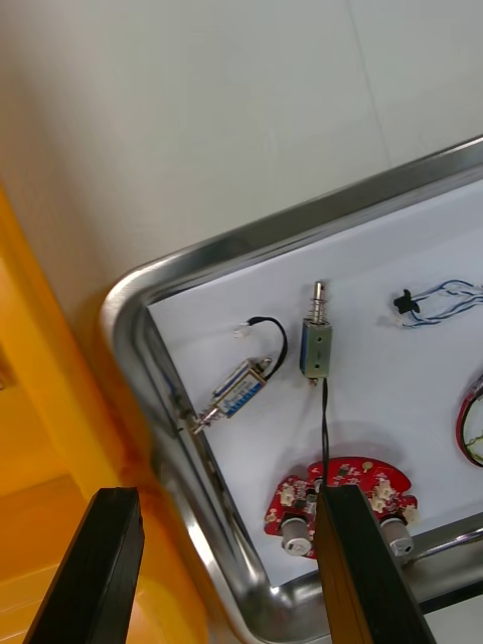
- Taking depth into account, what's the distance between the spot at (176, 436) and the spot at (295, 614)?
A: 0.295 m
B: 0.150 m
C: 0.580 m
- B
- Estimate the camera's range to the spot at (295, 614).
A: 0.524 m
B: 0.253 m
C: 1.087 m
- B
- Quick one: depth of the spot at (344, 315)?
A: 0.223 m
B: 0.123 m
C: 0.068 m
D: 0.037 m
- A
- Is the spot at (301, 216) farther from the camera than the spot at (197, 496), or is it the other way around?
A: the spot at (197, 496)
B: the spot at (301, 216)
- A
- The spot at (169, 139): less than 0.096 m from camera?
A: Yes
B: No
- B
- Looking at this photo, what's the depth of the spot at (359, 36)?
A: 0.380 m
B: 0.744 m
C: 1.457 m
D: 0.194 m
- D
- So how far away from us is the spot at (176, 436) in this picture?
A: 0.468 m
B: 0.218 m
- B
